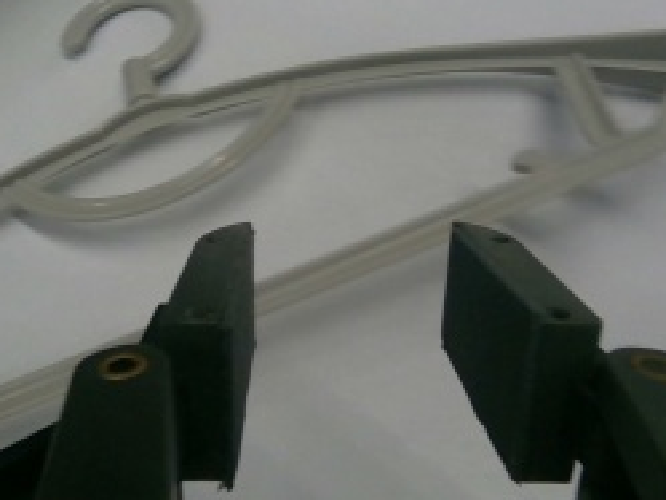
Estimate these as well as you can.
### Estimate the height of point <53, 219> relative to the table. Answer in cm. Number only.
0.0

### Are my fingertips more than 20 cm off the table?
No.

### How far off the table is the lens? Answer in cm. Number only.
18.9

